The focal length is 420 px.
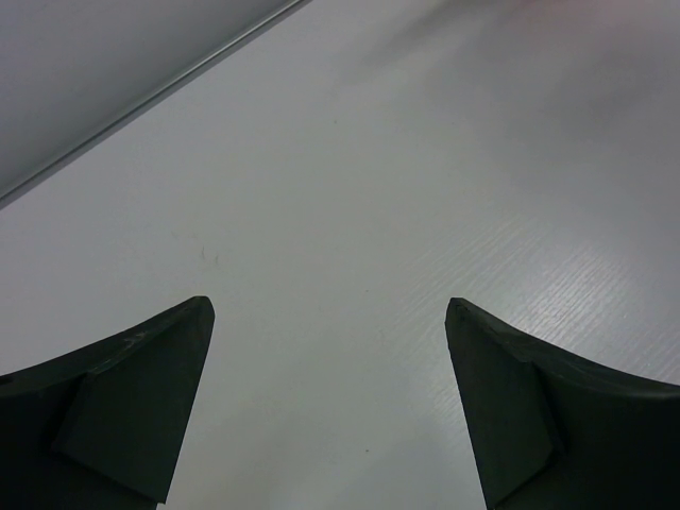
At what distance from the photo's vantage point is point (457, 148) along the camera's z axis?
1.204ft

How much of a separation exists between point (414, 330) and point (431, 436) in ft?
0.234

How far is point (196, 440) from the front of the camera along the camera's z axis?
0.295m

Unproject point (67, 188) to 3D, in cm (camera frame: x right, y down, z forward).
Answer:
(-29.3, -7.7, 43.7)

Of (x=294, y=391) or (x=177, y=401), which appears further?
(x=294, y=391)

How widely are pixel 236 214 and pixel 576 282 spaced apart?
0.930 feet

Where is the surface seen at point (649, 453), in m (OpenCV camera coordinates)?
(0.042, 0.027, 0.057)

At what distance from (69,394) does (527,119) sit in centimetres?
39.1

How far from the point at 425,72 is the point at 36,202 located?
0.429 meters

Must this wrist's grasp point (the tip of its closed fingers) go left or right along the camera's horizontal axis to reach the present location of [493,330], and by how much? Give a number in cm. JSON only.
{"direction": "right", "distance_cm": 4.5}

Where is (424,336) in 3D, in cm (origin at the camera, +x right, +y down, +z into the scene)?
(5.8, 5.4, 29.8)

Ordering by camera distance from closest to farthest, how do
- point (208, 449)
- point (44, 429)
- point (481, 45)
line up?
point (44, 429)
point (208, 449)
point (481, 45)

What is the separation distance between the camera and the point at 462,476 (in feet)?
0.835

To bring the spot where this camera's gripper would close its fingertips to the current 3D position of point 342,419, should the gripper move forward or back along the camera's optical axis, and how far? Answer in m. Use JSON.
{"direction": "forward", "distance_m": 0.134}

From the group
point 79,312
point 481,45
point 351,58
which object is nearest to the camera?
point 79,312

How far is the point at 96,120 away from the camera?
49.9cm

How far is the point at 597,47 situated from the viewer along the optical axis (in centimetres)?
38.8

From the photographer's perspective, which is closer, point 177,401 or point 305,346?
point 177,401

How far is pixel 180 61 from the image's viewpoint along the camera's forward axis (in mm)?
516

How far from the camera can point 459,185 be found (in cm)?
34.9

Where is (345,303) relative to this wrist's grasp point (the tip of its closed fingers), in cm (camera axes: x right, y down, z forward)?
(0.8, 1.6, 17.1)

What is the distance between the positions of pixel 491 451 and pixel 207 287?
0.947 feet

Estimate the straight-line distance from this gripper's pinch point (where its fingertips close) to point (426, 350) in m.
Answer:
0.164

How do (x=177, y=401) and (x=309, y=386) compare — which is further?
(x=309, y=386)

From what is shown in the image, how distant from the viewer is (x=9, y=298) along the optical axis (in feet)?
1.267

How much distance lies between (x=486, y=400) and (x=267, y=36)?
50.5cm

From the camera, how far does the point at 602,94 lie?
1.191 ft
